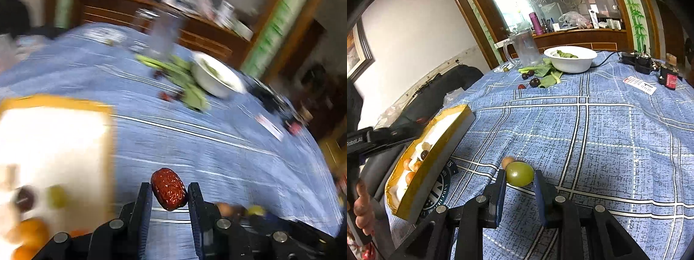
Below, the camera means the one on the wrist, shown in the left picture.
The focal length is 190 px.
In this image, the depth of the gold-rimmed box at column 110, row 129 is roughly 9 in.
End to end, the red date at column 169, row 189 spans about 1 in.
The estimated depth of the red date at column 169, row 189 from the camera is 5 in.
